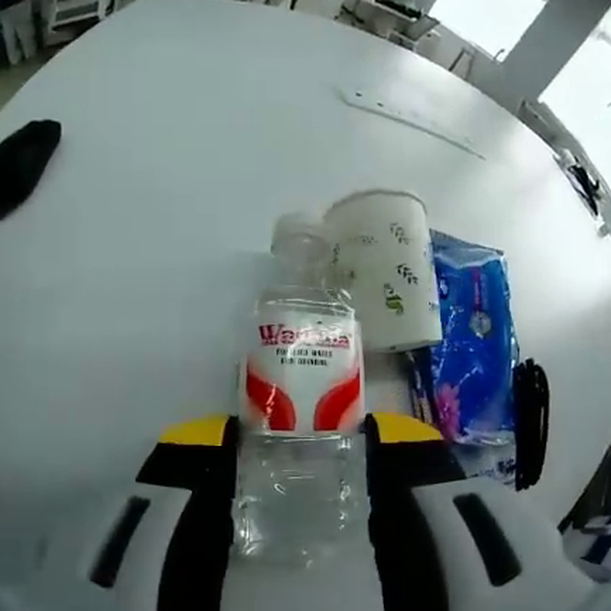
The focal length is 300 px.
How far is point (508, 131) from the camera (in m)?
0.647
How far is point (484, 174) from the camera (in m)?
0.380
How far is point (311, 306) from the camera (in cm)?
11.6
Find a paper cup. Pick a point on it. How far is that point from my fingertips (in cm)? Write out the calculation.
Where the fingertips would meet: pixel (295, 399), depth ≈ 12.4 cm
Paper cup: pixel (380, 237), depth ≈ 14.5 cm
Forward = object depth - fingertip depth = 14.5 - 12.4 = 2.1 cm
Right of the fingertips ≈ 4.2 cm
Down from the fingertips ≈ -7.4 cm
Distance = sqrt(forward^2 + right^2 + down^2) = sqrt(2.1^2 + 4.2^2 + (-7.4)^2) = 8.8 cm
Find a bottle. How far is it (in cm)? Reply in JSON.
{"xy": [311, 429], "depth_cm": 10.0}
